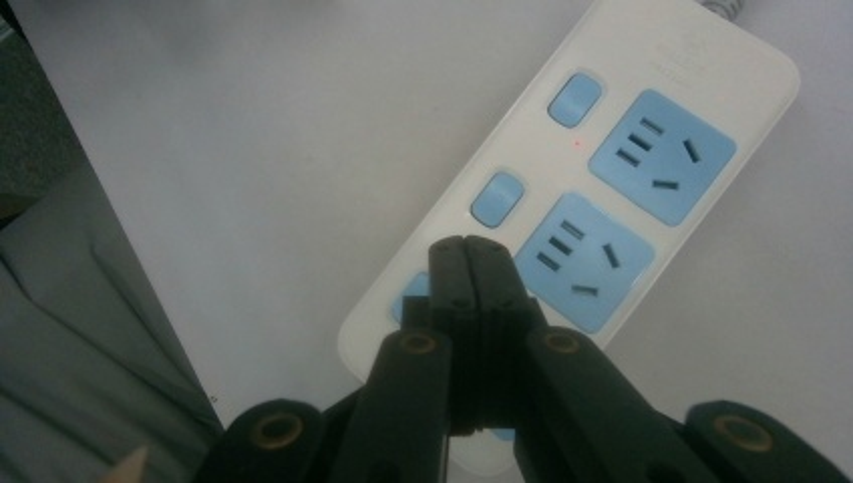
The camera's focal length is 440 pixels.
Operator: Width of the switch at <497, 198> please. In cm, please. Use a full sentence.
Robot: The physical width of the switch at <497, 198> comes out to 1.1 cm.
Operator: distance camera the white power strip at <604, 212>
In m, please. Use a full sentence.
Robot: From the lens, the white power strip at <604, 212> is about 0.138 m away.
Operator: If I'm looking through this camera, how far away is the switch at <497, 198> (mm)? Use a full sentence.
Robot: The z-distance from the camera to the switch at <497, 198> is 143 mm.
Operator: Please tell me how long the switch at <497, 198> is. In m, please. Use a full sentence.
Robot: Measured end to end, the switch at <497, 198> is approximately 0.018 m.
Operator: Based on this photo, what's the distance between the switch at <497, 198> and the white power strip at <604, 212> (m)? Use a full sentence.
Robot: Measured point to point, the switch at <497, 198> and the white power strip at <604, 212> are 0.034 m apart.
